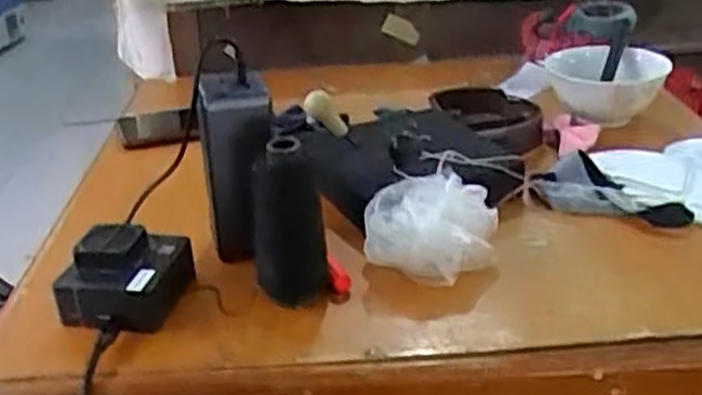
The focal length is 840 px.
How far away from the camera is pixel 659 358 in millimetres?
518

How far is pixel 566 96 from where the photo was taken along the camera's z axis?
865 millimetres

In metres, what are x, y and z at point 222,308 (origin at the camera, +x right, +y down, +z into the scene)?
(-0.088, 0.076, 0.574)

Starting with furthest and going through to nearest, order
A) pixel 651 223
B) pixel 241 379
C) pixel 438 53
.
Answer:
pixel 438 53, pixel 651 223, pixel 241 379

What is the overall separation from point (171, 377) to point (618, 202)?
0.380m

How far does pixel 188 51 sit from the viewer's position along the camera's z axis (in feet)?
3.427

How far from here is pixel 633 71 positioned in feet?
2.892

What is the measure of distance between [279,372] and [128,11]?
727 mm

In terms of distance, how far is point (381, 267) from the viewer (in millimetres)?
606

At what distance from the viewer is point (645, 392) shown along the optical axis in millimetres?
519

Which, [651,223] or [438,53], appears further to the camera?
[438,53]

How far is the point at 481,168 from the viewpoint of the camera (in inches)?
27.15

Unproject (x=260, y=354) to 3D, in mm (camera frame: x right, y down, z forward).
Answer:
(-57, 98, 528)

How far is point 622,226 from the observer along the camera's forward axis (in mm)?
653

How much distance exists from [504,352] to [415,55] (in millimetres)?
669

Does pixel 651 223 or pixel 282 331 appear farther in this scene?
pixel 651 223

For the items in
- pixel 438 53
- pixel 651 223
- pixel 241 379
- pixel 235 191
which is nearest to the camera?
pixel 241 379

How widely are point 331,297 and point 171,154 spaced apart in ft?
1.064

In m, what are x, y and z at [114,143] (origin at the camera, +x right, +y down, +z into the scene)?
(-0.237, -0.054, 0.842)

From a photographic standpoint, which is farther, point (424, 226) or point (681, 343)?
point (424, 226)

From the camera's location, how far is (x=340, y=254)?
0.644m

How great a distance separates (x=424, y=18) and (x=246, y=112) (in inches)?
23.55

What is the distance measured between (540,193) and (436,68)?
0.391 meters
